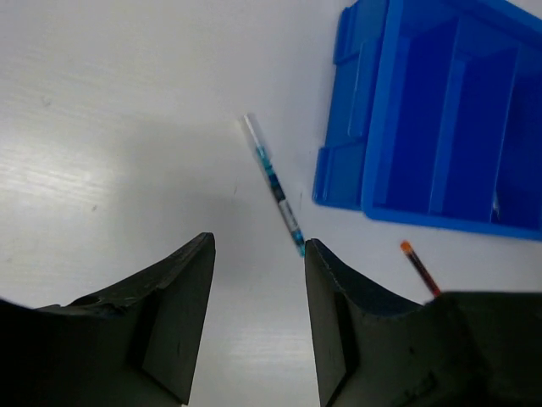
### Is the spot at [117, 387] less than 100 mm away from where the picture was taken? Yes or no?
yes

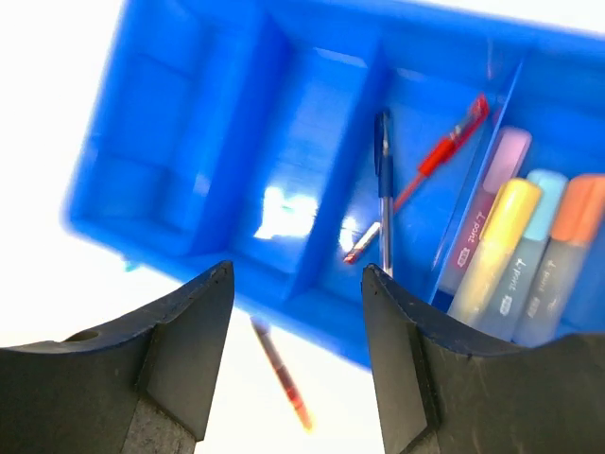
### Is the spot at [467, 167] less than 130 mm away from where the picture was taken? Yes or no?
no

